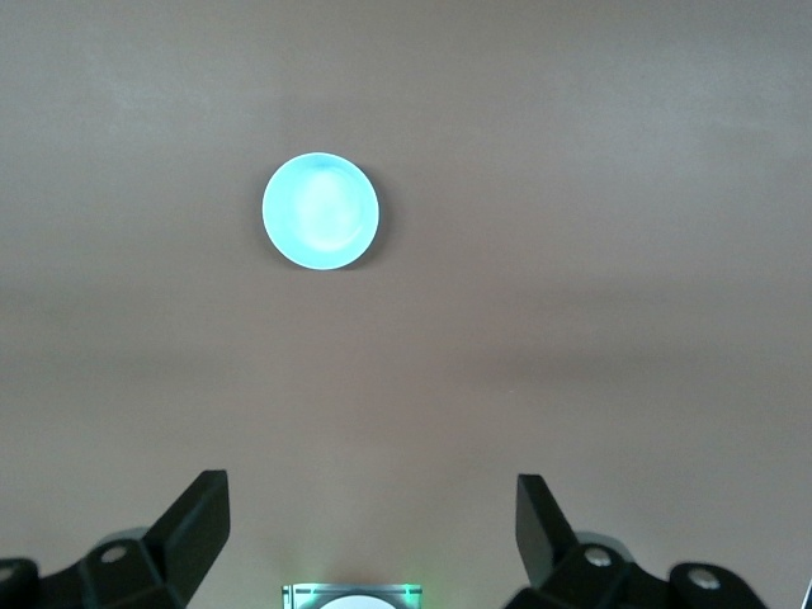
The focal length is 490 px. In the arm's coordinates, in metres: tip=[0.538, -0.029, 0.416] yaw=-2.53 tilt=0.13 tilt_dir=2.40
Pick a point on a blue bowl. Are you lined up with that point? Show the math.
Blue bowl: at (320, 202)
Spot straight below the gripper: (385, 272)
Error right in the picture ≈ -0.071 m
Error up in the picture ≈ 0.082 m
Picture right, in the arm's axes = (cos(yaw), sin(yaw)) = (cos(-2.53), sin(-2.53)) = (-0.819, -0.574)
Picture up, in the arm's axes = (-sin(yaw), cos(yaw)) = (0.574, -0.819)
Move = error right × picture right + error up × picture up = -0.071 × (-0.819, -0.574) + 0.082 × (0.574, -0.819) = (0.105, -0.026) m
New position = tip + move = (0.538, -0.029) + (0.105, -0.026) = (0.643, -0.055) m
Distance to move = √(0.105² + (-0.026)²) = 0.108 m
Lined up (within 0.02 m)? 0.108 ≥ 0.02, so no
